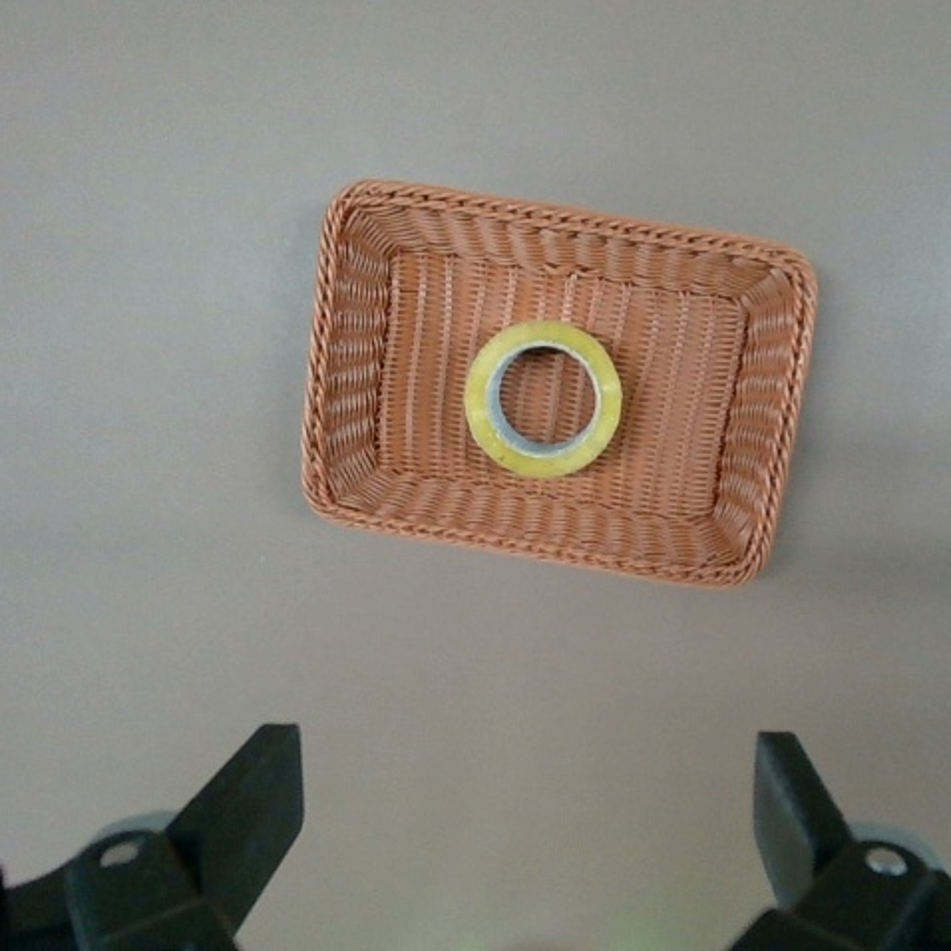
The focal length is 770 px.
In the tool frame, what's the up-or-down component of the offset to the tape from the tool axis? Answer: up: 4.4 centimetres
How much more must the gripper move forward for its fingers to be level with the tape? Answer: around 40.9 centimetres
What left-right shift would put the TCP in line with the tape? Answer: left: 2.7 centimetres
